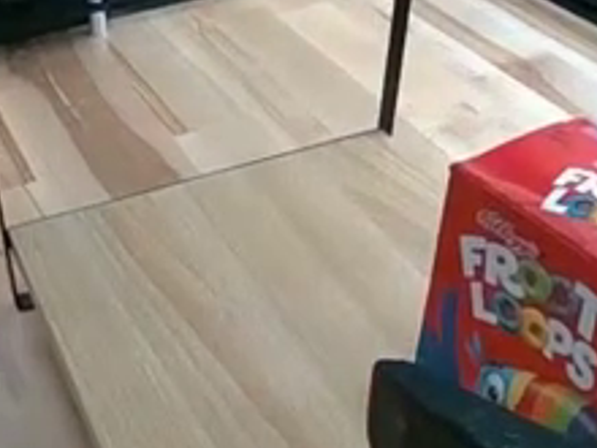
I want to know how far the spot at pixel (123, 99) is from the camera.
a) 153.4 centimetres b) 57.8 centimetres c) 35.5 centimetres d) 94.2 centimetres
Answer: b) 57.8 centimetres
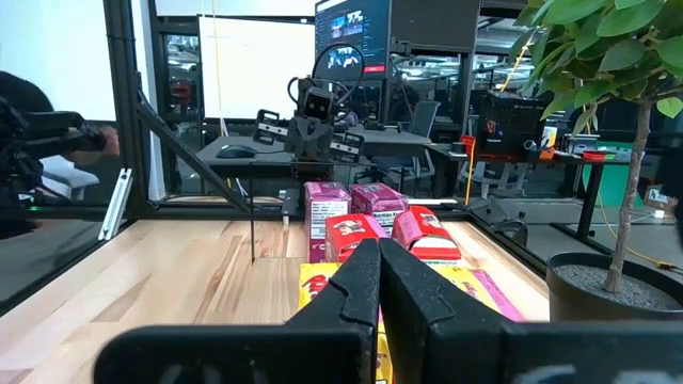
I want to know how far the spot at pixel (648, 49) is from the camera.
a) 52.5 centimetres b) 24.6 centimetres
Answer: b) 24.6 centimetres
